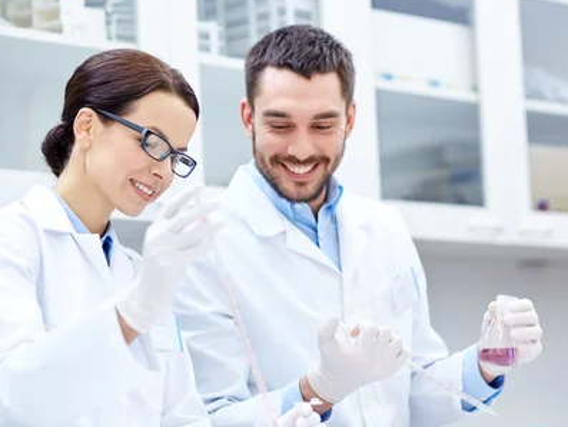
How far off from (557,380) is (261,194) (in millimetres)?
1703

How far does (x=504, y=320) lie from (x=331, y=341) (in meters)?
0.36

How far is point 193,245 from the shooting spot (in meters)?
1.68

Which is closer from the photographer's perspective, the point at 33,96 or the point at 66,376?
the point at 66,376

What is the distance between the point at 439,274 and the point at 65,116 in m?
1.82

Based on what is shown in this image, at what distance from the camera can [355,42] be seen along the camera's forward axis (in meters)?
3.05

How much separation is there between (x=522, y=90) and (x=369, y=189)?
618mm

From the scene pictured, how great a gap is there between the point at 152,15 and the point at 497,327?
101cm

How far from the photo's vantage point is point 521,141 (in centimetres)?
332

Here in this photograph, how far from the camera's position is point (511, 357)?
2.29 m

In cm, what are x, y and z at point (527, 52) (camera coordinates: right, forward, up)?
(64, 340, 42)

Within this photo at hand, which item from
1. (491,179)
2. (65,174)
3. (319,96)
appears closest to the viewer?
(65,174)

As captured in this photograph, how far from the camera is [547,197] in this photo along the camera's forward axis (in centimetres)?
337

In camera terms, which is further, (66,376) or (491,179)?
(491,179)

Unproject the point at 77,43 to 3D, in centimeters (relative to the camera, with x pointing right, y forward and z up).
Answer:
(-42, 264, 35)

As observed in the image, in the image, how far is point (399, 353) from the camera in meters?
2.08

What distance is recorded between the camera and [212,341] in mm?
2334

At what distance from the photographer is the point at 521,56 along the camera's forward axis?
337cm

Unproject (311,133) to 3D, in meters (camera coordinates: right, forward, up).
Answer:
(0.05, 2.45, 0.15)

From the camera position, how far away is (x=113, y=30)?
8.84ft

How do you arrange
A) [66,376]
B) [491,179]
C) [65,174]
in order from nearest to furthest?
[66,376] → [65,174] → [491,179]

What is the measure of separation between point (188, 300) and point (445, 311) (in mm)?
1413

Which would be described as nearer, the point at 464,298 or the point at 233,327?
the point at 233,327
